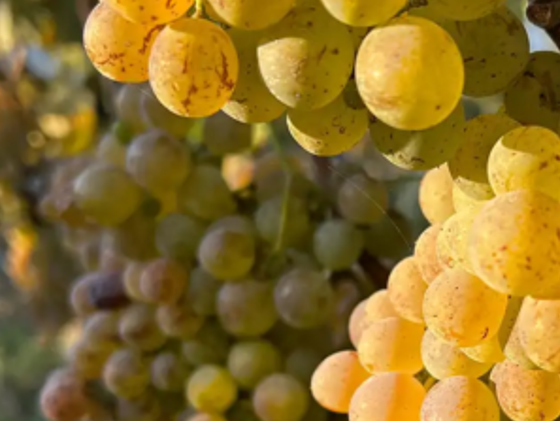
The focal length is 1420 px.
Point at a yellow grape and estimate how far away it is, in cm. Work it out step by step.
Position in the image: (410, 74)
Edges: (391, 23), (428, 127)
Span in pixels = sqrt((428 - 391)^2 + (127 - 23)^2) = 110 px
True span: about 1.6 cm
Distance from the camera = focal length * true span / span in pixels = 1420 * 1.6 / 110 = 20.7 cm
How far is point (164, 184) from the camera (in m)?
0.354
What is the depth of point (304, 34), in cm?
21.6
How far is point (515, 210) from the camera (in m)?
0.214
